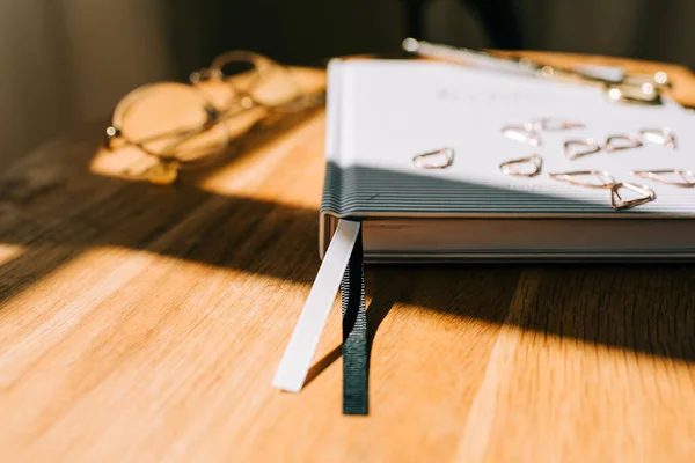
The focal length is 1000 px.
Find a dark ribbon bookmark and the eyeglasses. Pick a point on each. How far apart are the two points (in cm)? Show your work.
Dark ribbon bookmark: at (355, 336), depth ≈ 34.3 cm
Eyeglasses: at (202, 114), depth ≈ 53.2 cm
Offset in the image plane ≈ 12.6 cm
Depth offset = 53.2 - 34.3 = 18.9 cm
Straight-line distance = √(offset in the image plane² + depth offset²) = √(12.6² + 18.9²) = 22.7 cm
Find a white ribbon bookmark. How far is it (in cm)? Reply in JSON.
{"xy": [316, 309], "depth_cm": 34.4}
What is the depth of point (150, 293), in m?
0.367
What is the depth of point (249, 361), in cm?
33.3
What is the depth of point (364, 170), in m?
0.394
